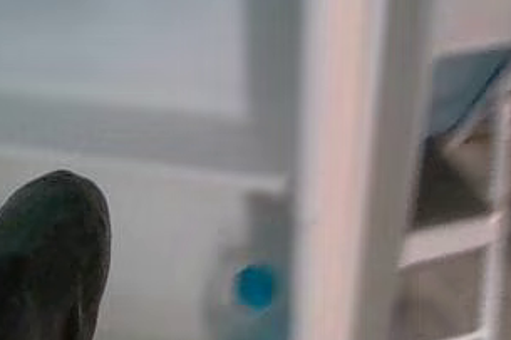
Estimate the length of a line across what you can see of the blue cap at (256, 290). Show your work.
Actual size ≈ 3.0 cm
Edges: (256, 265), (256, 309)
Apparent size = 309 − 265 = 44 px
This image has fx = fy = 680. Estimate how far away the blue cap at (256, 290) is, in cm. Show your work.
Depth = focal length × actual size ÷ apparent size = 680 × 3.0 ÷ 44 = 46.4 cm
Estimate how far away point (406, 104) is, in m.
0.39
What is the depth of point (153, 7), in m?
0.39
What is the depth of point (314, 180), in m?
0.35
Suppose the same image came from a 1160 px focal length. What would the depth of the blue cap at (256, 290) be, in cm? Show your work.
Depth = focal length × actual size ÷ apparent size = 1160 × 3.0 ÷ 44 = 79.1 cm
